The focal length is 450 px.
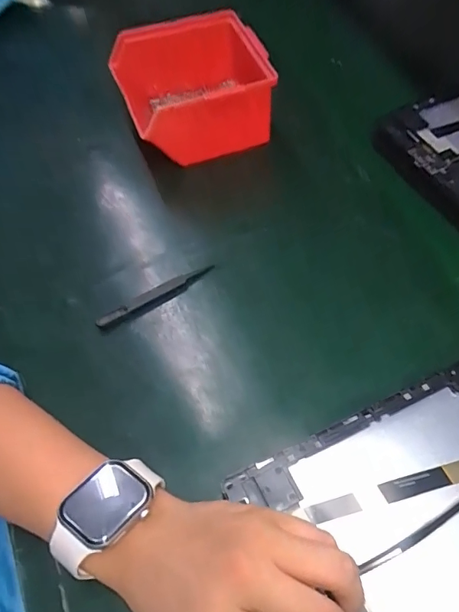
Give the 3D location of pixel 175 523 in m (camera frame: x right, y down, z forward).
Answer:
(-0.031, 0.124, 0.242)

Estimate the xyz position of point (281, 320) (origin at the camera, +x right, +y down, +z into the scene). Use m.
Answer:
(0.049, 0.016, 0.413)

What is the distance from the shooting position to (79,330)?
37.9cm

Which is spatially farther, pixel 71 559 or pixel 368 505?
pixel 368 505

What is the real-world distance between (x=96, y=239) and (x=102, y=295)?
9.3 cm

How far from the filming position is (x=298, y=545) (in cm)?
21.2

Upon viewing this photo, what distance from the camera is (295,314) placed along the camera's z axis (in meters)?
0.417

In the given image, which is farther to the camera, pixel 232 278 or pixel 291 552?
pixel 232 278

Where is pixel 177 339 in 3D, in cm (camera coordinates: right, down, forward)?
(-4.0, 3.0, 36.9)

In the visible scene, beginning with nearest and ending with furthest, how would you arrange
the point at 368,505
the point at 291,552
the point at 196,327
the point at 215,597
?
1. the point at 215,597
2. the point at 291,552
3. the point at 368,505
4. the point at 196,327

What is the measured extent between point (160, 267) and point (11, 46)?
0.377m

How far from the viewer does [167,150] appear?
0.472 m

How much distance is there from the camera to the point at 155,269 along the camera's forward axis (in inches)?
16.15

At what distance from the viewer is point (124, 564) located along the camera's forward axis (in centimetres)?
22.7

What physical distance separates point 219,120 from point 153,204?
9.6cm

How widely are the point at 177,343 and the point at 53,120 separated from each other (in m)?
0.339

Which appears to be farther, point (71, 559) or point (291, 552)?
point (71, 559)

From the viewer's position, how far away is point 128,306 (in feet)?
1.256

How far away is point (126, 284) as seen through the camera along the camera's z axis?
0.405 meters

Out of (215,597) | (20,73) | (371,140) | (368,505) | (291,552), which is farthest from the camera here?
(20,73)

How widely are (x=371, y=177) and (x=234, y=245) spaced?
0.150 meters

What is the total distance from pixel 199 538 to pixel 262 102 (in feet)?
1.261

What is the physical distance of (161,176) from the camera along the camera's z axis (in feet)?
1.593
